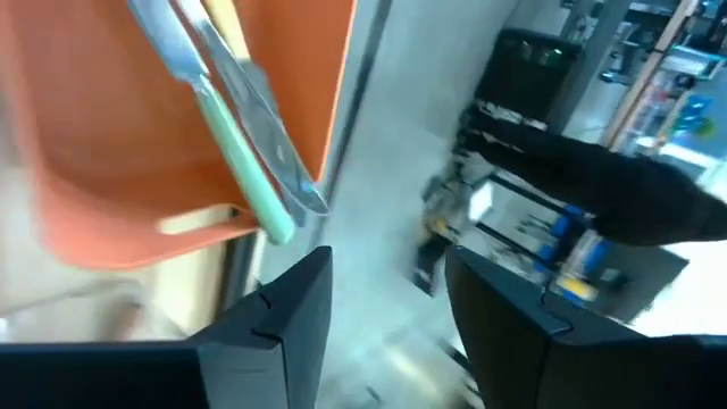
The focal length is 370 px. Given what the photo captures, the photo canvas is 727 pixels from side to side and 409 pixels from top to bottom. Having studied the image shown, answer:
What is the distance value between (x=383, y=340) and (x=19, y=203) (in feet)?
12.181

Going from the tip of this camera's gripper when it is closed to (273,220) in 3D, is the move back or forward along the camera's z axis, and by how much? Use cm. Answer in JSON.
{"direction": "forward", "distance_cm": 10.9}

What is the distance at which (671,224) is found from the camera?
181.7cm

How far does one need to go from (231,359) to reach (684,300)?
3.895 metres

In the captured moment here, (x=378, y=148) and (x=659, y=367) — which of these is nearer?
(x=659, y=367)

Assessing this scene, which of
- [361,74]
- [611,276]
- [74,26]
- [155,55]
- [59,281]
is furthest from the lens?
[611,276]

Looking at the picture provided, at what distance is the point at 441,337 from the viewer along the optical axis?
524.3 centimetres

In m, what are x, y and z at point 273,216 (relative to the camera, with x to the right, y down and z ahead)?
(-0.052, 0.007, 0.218)

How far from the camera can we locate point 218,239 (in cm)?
20.5

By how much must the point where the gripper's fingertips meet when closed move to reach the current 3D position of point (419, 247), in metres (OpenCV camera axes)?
(0.486, 0.349, 3.089)

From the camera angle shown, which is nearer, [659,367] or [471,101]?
[659,367]

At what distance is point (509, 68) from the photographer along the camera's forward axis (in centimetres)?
237.0

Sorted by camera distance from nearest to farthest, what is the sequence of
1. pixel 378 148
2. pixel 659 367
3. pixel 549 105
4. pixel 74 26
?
pixel 659 367, pixel 74 26, pixel 378 148, pixel 549 105

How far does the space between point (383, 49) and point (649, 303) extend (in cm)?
234.3

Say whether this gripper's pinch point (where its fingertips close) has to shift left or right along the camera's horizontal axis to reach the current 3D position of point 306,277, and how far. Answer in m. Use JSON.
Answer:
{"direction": "left", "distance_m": 0.023}

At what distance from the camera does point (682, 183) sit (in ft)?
5.857

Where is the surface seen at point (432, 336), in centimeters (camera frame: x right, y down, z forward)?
(92.0, 173.4, 485.6)

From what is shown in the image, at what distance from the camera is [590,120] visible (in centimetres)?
313.1

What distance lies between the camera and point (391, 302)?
3.338 m

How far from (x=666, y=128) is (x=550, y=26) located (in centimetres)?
231.5

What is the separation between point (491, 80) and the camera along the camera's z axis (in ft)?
8.028

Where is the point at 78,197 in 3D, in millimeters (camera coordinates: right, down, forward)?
(-137, -3, 178)

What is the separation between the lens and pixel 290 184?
22.0cm

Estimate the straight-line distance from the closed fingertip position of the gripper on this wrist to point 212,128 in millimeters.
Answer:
129

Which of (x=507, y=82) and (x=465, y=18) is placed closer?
(x=465, y=18)

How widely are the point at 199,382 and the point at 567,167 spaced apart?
2428mm

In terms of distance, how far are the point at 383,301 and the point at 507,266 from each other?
113.5 centimetres
